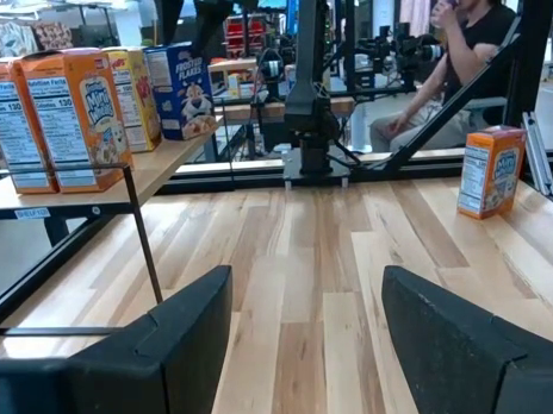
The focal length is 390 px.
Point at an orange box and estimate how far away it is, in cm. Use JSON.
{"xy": [73, 89], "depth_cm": 32.4}
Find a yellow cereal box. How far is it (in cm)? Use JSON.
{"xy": [128, 61], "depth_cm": 44.4}
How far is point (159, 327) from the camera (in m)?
0.07
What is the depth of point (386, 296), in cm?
10.3
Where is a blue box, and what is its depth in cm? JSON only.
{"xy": [181, 82], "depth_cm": 51.7}
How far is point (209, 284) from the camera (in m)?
0.09
